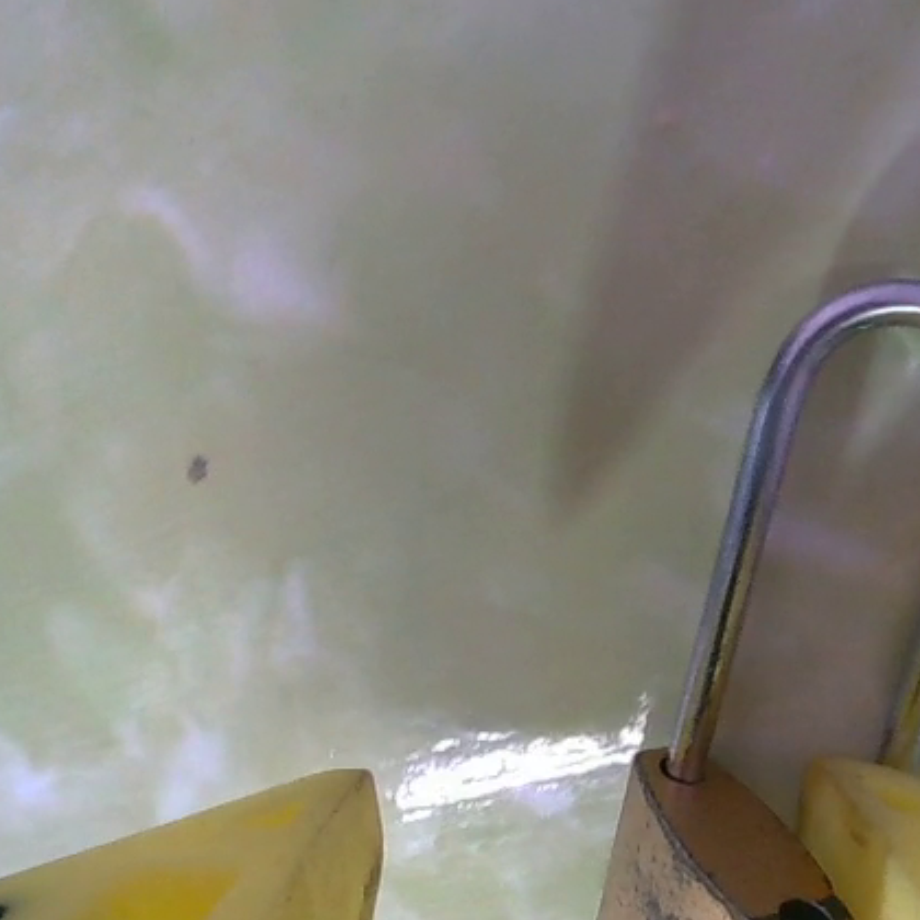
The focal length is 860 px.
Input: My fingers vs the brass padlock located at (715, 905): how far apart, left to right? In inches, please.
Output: right: 0.4 inches
